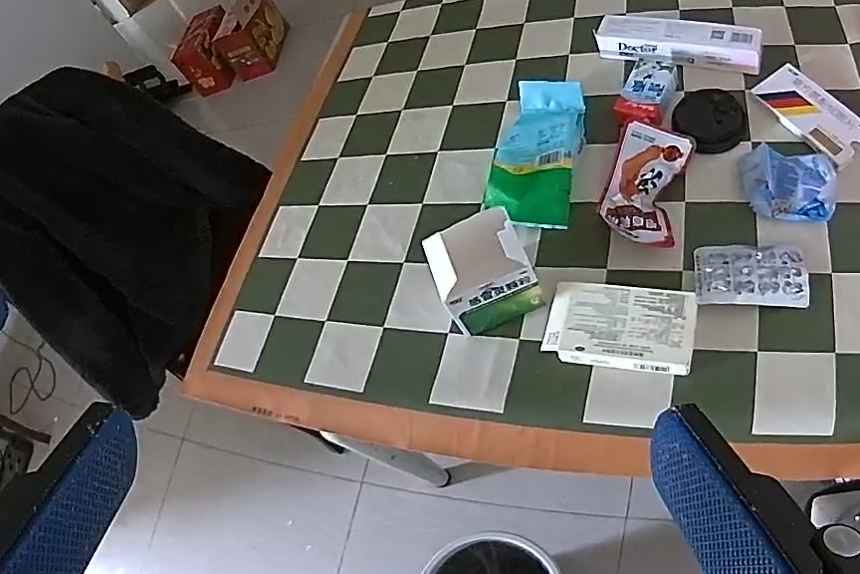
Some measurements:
Q: To crop this photo so the black coat stays in but the blister pack is cut off, which side should I trim from, left or right?
A: right
Q: Which vertical edge of the picture, left or right, is furthest from the red snack wrapper @ (643,183)?
A: left
Q: As a diptych made by cutting this image in two, which panel omits the blister pack, left or right?
A: left
Q: With x counting up from the image's left edge, would assigning the black lid's x to the green-blue packet @ (538,158) by mistake give an x that is too large or too small?
A: too large
Q: To narrow the gap between the green-blue packet @ (538,158) and the black lid by nudging only the black lid, which side of the black lid do you touch, right or left, in the camera's view?
A: right
Q: Would the lens need a shorter focus distance for the green-blue packet @ (538,158) than for the black coat?
A: yes
